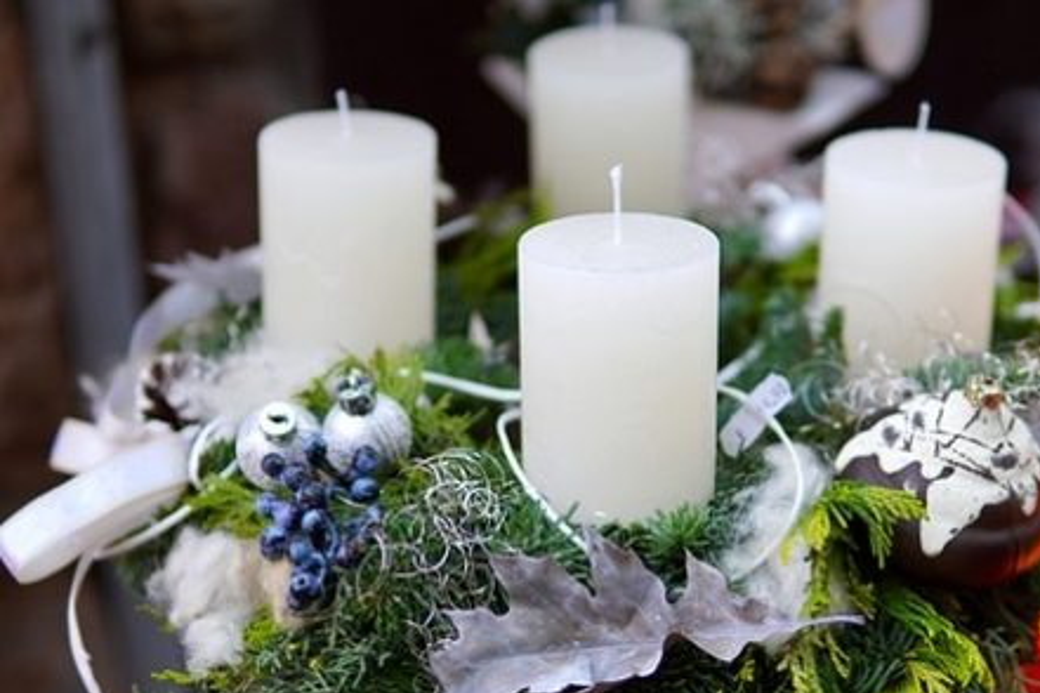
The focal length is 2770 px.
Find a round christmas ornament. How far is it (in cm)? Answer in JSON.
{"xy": [963, 486], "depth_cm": 83.4}
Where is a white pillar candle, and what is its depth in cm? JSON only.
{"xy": [619, 364], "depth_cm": 83.6}
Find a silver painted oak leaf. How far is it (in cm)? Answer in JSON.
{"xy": [595, 628], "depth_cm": 80.8}
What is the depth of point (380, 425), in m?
0.86
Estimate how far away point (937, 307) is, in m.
0.95
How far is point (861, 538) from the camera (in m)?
0.85
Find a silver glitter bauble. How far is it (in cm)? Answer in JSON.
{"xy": [364, 423], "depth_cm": 86.1}
